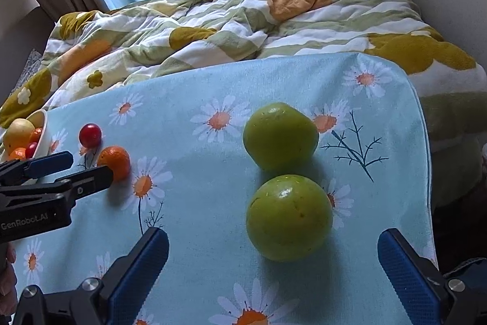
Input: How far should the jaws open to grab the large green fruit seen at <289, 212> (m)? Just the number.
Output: 0.050
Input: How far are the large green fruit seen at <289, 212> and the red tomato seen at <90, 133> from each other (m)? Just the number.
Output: 0.256
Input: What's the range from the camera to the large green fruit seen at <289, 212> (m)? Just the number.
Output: 0.128
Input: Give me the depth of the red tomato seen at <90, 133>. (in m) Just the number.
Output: 0.239
